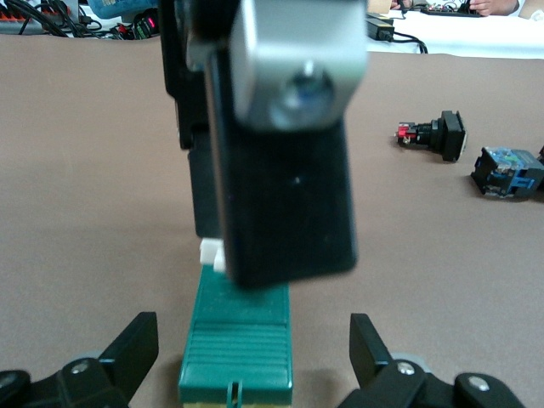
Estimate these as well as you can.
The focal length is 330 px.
How far off is the point at (474, 206) from whoever took this picture? Measure in inches. 10.5 in.
Which is farther out, the switch at pixel (239, 348) or the point at (475, 136)? The point at (475, 136).
What's the camera depth reading for the point at (220, 99)? Measure in inches. 2.8 in.
what is distance of the point at (179, 151) to the camera
Measure in inches. 12.2 in.
